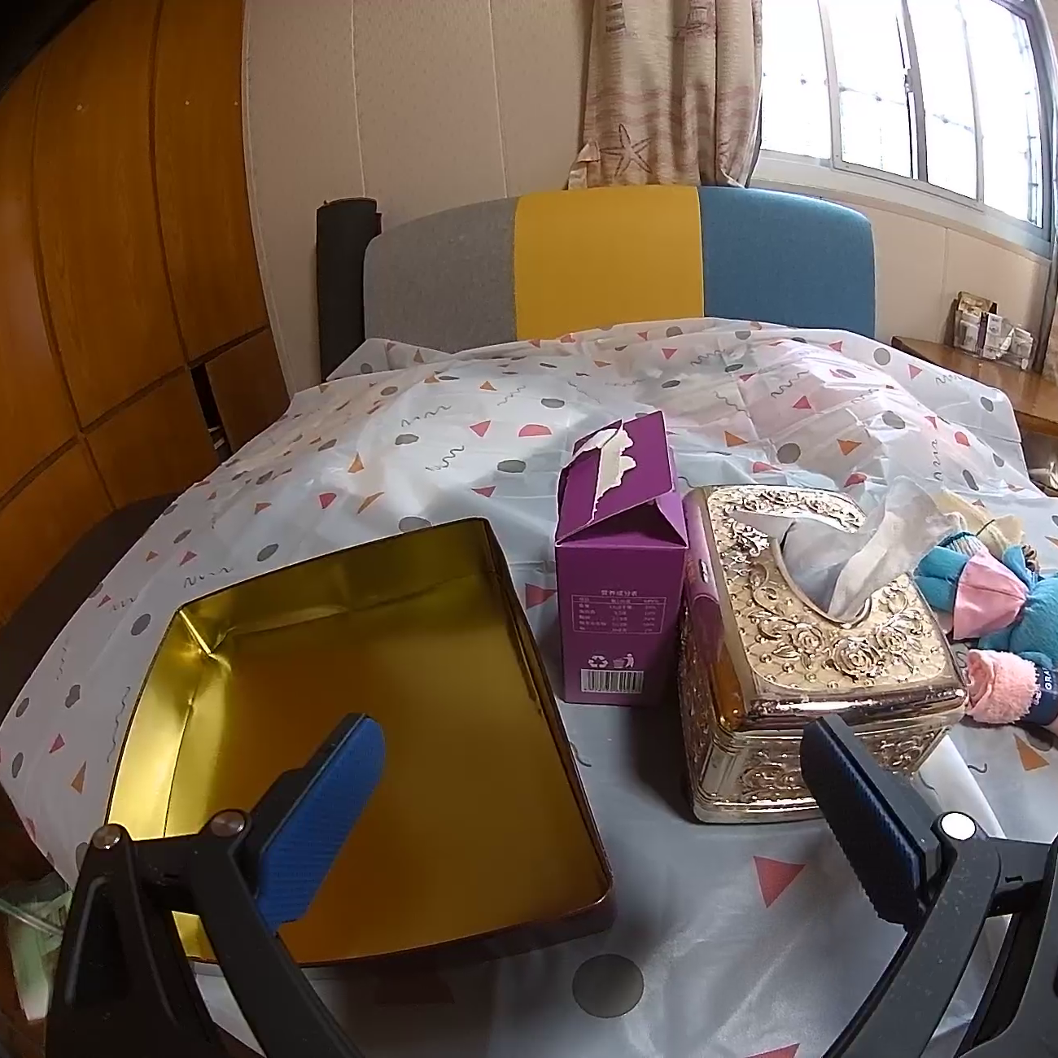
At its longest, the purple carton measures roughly 16.0 cm.
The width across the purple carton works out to 5.8 cm.
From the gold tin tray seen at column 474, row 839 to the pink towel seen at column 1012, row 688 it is 32.9 cm.
